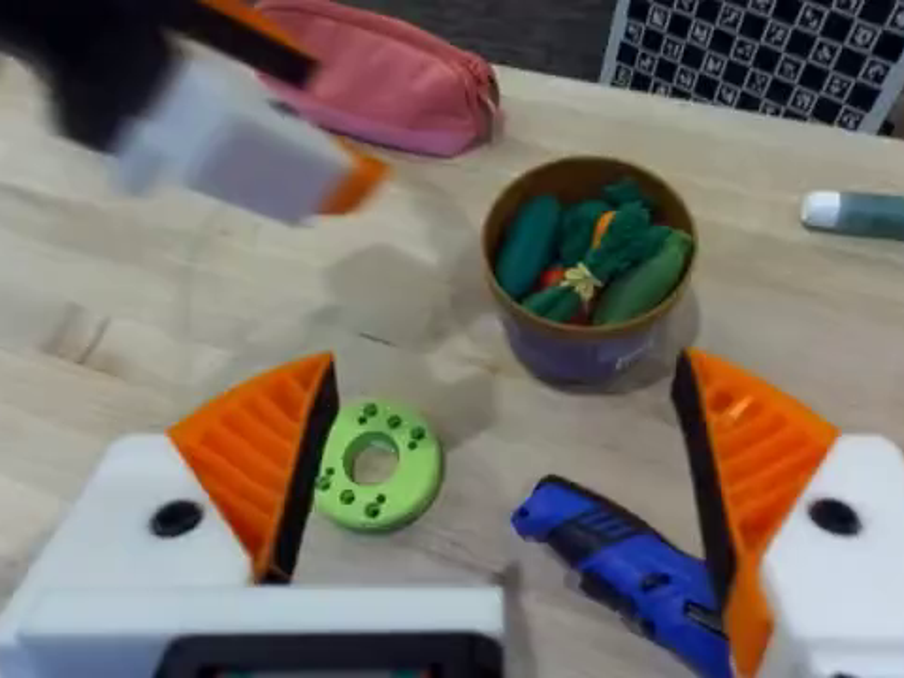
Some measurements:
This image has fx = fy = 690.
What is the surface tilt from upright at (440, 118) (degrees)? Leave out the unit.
14

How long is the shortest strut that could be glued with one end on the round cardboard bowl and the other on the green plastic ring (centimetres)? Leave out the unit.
7.3

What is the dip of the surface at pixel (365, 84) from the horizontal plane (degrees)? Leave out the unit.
58

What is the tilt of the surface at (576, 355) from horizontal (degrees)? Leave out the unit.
85

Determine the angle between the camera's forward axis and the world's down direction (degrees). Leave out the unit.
31

